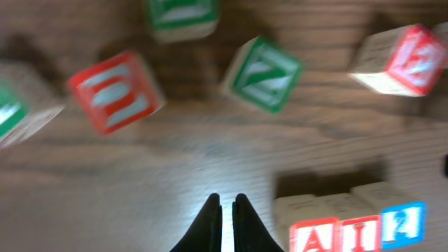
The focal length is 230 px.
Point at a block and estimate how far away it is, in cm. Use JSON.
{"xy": [119, 95], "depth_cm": 10.4}
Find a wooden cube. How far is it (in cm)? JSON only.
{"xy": [184, 18], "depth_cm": 10.3}
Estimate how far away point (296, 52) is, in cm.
14.5
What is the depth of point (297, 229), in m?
0.134
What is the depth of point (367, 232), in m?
0.141
